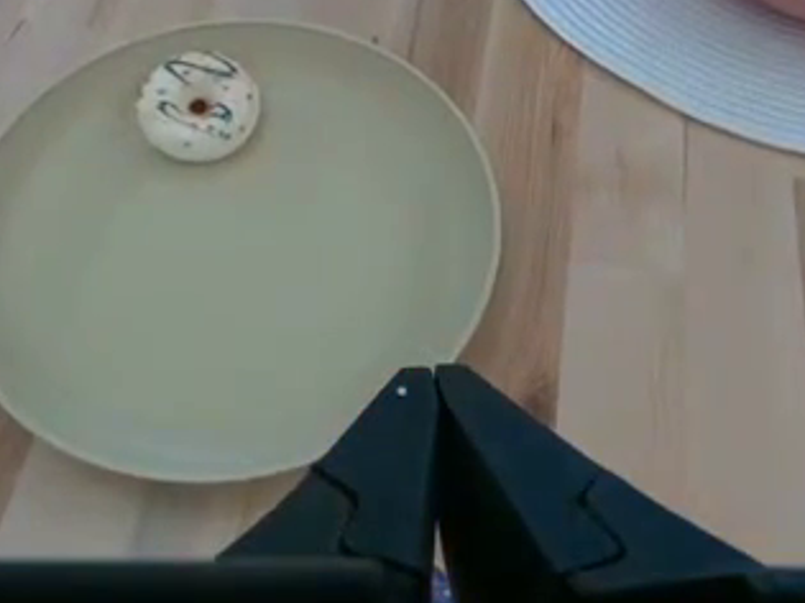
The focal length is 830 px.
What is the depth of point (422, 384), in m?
0.099
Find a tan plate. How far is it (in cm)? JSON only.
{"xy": [305, 307], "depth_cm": 30.1}
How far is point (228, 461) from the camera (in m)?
0.259
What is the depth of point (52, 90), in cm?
33.1
